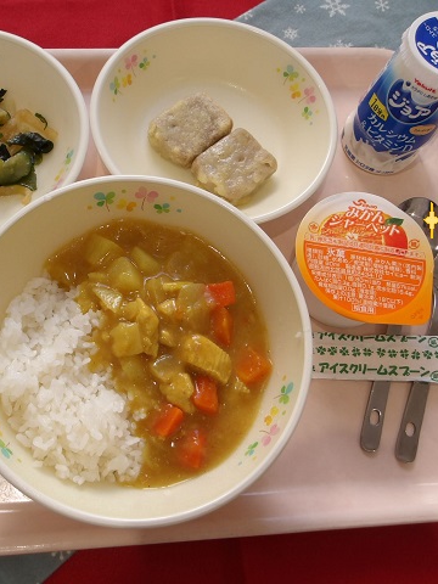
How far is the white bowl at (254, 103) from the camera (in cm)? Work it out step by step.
Edge pixels: (90, 123), (337, 123)
Actual span ≈ 15.0 cm
Span in the image = 337 - 90 = 247 px
Focal length ≈ 610 px
Depth = focal length · actual span / span in the image = 610 · 15.0 / 247 = 37.0 cm
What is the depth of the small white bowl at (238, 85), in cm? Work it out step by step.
Edge pixels: (89, 121), (336, 121)
Actual span ≈ 15.0 cm
Span in the image = 336 - 89 = 247 px
Depth = focal length · actual span / span in the image = 610 · 15.0 / 247 = 37.0 cm
